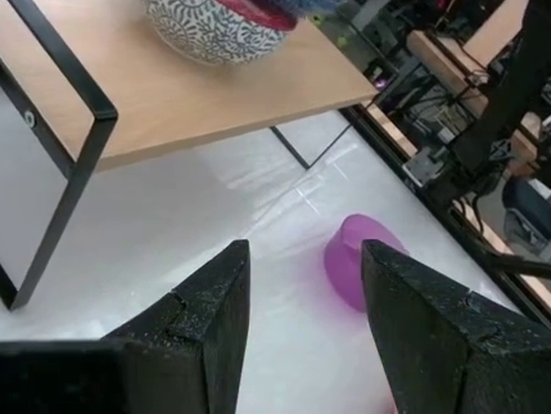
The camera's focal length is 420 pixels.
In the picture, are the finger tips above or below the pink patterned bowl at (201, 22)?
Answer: below
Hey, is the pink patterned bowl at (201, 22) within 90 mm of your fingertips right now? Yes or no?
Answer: no
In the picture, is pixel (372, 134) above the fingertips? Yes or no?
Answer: yes
